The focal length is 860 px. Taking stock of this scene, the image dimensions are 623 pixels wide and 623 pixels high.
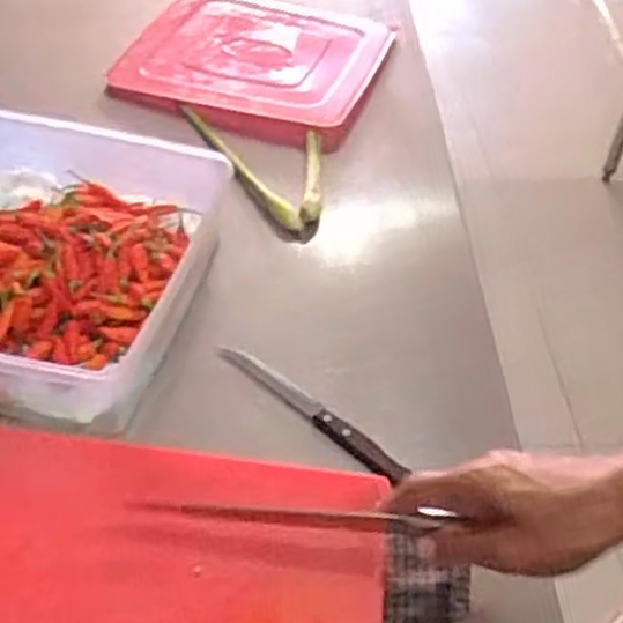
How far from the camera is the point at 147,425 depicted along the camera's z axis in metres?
0.66

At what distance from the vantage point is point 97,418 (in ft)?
2.15

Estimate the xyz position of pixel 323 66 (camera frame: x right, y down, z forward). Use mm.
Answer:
(14, -295, 1053)

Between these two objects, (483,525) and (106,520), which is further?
(106,520)

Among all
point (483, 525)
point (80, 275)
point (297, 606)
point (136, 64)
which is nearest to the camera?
point (483, 525)

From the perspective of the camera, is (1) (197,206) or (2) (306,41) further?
(2) (306,41)

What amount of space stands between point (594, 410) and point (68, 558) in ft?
5.25

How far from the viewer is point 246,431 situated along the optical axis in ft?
2.19

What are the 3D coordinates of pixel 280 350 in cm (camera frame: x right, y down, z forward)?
(-2.7, 3.4, 73.9)

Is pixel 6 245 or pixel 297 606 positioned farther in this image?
pixel 6 245

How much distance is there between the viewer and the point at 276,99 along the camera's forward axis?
39.19 inches

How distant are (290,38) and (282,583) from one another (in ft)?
2.46

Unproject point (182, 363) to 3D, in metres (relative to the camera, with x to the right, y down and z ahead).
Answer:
(-0.107, 0.043, 0.712)

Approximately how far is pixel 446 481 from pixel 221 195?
0.40m

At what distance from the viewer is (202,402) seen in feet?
2.25

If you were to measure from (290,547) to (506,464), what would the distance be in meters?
0.17

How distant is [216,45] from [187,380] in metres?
0.52

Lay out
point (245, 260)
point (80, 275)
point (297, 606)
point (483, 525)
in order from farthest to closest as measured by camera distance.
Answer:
1. point (245, 260)
2. point (80, 275)
3. point (297, 606)
4. point (483, 525)

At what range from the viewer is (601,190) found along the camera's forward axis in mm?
2459

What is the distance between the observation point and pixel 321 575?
22.37 inches

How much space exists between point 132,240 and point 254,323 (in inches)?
5.00

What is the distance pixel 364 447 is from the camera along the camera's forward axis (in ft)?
2.16

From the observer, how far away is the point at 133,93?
988 mm
